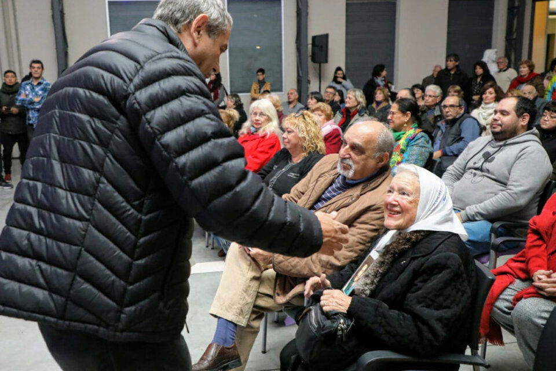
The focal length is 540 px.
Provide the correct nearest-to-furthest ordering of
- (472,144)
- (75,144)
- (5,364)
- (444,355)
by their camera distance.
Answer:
(75,144), (444,355), (5,364), (472,144)

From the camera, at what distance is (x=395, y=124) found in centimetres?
506

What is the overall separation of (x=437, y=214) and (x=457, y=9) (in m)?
11.7

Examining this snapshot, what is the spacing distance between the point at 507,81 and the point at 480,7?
2.74 metres

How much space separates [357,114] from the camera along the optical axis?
24.4 ft

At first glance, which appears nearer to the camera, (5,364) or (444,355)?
(444,355)

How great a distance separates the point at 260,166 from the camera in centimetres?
462

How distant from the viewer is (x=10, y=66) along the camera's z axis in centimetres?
1043

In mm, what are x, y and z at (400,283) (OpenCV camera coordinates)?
(435, 349, 1936)

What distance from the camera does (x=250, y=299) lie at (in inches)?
105

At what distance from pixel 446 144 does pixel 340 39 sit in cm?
693

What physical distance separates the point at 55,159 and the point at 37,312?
0.36 meters

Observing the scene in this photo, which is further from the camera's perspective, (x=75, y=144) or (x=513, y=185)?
(x=513, y=185)

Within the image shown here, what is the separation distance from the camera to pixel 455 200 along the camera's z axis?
372 centimetres

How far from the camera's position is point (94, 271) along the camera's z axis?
1.27 m

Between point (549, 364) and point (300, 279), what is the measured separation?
3.59 ft

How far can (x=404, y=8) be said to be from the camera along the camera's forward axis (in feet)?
39.4

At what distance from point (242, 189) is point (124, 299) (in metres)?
0.38

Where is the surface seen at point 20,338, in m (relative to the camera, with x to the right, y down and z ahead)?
(-1.51, 0.90, 3.20)

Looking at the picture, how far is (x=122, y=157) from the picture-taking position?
126 centimetres

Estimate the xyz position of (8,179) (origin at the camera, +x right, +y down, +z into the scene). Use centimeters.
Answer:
(-396, -8, 800)

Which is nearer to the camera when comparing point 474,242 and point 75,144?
point 75,144

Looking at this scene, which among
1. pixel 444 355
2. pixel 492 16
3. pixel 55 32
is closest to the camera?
pixel 444 355
